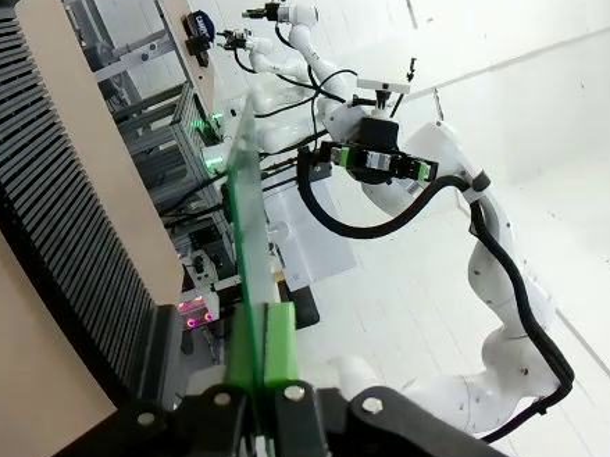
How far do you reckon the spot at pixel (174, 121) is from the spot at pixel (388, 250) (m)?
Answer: approx. 2.87 m
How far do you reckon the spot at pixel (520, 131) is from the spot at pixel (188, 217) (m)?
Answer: approx. 3.66 m
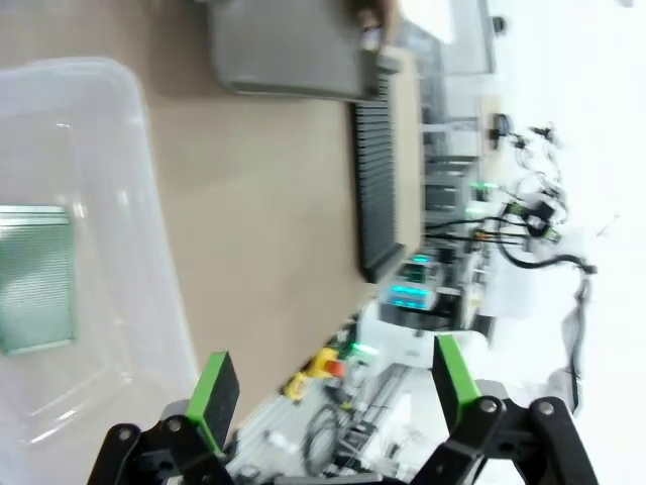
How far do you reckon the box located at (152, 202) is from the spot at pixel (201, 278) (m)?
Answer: approx. 0.19 m
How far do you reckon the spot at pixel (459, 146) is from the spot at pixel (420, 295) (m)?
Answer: approx. 1.81 m
